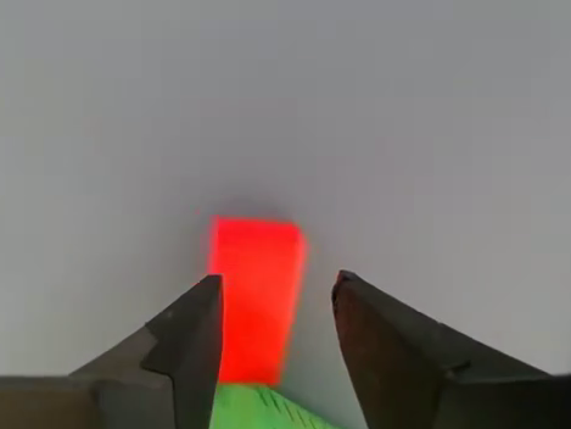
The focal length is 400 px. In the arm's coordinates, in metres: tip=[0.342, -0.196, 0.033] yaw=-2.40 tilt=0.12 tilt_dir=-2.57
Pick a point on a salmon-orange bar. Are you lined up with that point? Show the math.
Salmon-orange bar: pixel (258, 248)
Going straight down, the gripper lands at: (261, 248)
Gap right in the image ≈ -0.001 m
Gap up in the image ≈ 0.000 m
Image right, in the arm's axes = (cos(yaw), sin(yaw)) = (cos(-2.40), sin(-2.40)) = (-0.737, -0.675)
Image up, in the arm's axes = (-sin(yaw), cos(yaw)) = (0.675, -0.737)
Move = gap right * image right + gap up * image up = -0.001 * (-0.737, -0.675) + 0.000 * (0.675, -0.737) = (0.001, 0.001) m
Target = tip + move = (0.342, -0.196) + (0.001, 0.001) = (0.343, -0.195) m
Length of the move = sqrt(0.001^2 + 0.001^2) = 0.001 m
Lined up (within 0.02 m)? 0.001 < 0.02, so yes
